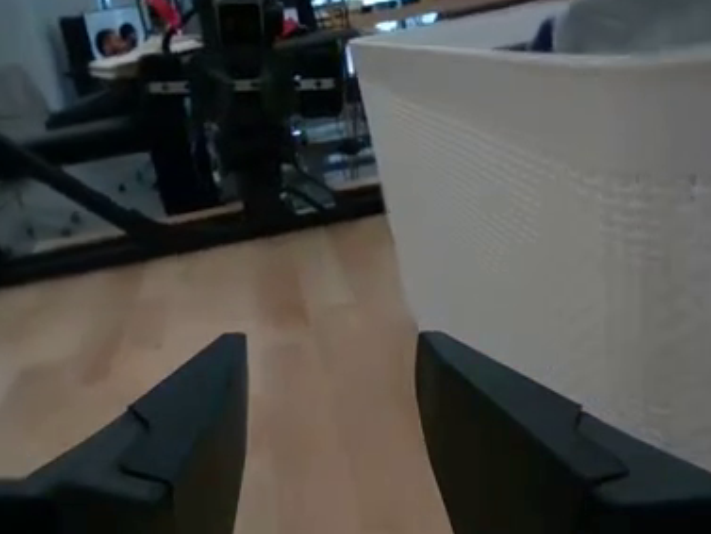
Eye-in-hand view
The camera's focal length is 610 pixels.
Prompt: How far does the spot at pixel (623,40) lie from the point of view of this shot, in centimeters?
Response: 27.8 centimeters

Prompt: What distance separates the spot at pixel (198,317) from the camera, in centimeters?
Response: 56.0 centimeters

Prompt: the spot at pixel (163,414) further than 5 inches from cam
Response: No

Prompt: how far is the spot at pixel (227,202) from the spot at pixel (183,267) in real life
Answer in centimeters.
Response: 11.3 centimeters

